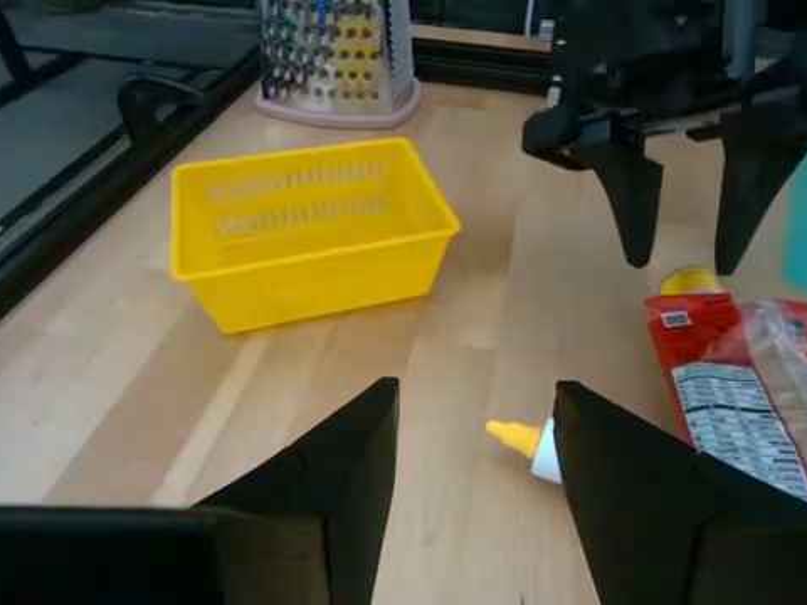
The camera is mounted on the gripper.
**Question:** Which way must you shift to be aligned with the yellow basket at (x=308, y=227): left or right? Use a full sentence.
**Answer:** Horizontally, the yellow basket is offset from the gripper to the left.

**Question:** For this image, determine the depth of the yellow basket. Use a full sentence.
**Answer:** In this image, the depth of the yellow basket is roughly 38.0 cm.

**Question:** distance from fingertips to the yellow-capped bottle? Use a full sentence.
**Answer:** Distance from the claw tips to the yellow-capped bottle is estimated at 14.6 cm.

